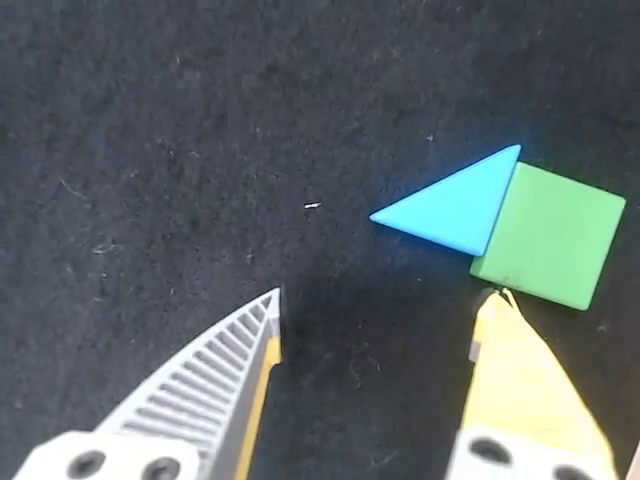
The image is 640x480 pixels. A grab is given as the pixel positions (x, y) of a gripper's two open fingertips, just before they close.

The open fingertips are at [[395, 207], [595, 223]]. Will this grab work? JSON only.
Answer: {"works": false, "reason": "too_narrow"}

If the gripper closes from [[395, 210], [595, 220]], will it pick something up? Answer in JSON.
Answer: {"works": false, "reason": "too_narrow"}

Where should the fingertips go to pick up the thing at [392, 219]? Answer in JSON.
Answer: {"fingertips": [[450, 307], [544, 121]]}

